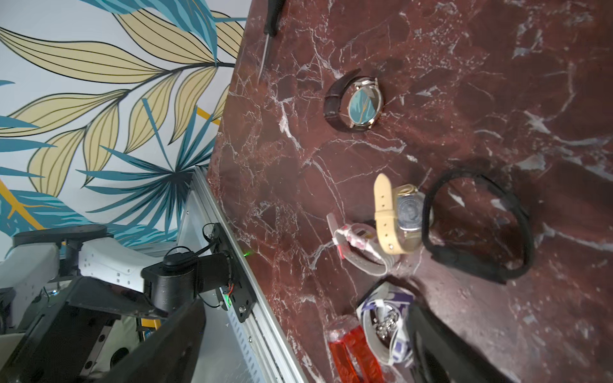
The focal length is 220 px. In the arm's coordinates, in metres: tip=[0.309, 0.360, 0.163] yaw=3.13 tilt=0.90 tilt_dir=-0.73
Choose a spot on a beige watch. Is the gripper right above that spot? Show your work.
Beige watch: pixel (399, 234)
Going straight down, the gripper lands at: (412, 256)
Gap right in the picture ≈ 0.010 m (measured in the arm's xy plane; from this camera angle, the point appears left of the landing spot)
Gap up in the picture ≈ 0.025 m
Picture right, in the arm's axes = (cos(yaw), sin(yaw)) = (cos(3.13), sin(3.13)) = (-1.000, 0.012)
Picture up, in the arm's axes = (-sin(yaw), cos(yaw)) = (-0.012, -1.000)
Move = gap right × picture right + gap up × picture up = 0.010 × (-1.000, 0.012) + 0.025 × (-0.012, -1.000) = (-0.010, -0.025) m
Target = tip + move = (0.309, 0.360) + (-0.010, -0.025) = (0.299, 0.335) m
Length of the move = √((-0.010)² + (-0.025)²) = 0.027 m
Lined up (within 0.02 m)? 0.027 ≥ 0.02, so no
